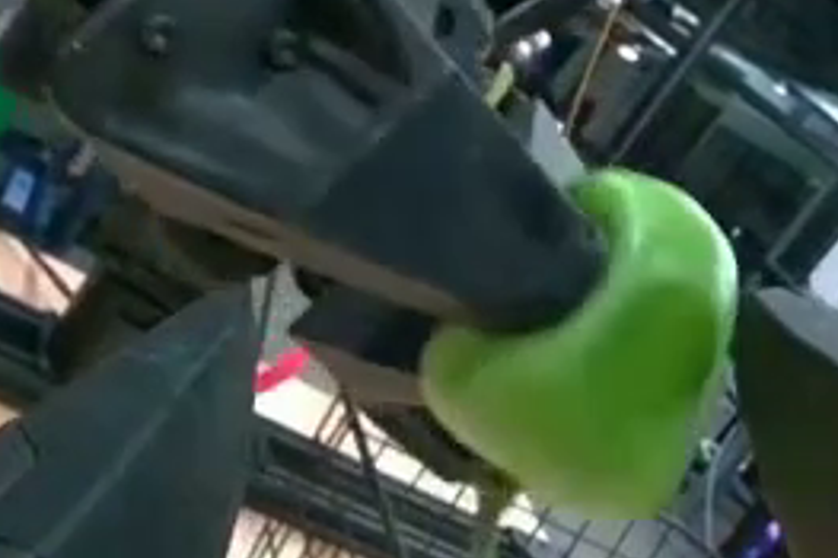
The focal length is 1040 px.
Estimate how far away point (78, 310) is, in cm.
55.4
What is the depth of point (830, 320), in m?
0.098
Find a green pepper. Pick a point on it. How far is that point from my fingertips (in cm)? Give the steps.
Where the fingertips would meet: at (526, 349), depth ≈ 10.9 cm
Green pepper: at (638, 352), depth ≈ 10.4 cm
Ahead = object depth - fingertip depth = 10.4 - 10.9 = -0.5 cm
Right of the fingertips ≈ 1.1 cm
Down from the fingertips ≈ 0.0 cm
Distance = sqrt(ahead^2 + right^2 + down^2) = sqrt((-0.5)^2 + 1.1^2 + 0.0^2) = 1.2 cm
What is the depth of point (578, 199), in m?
0.114
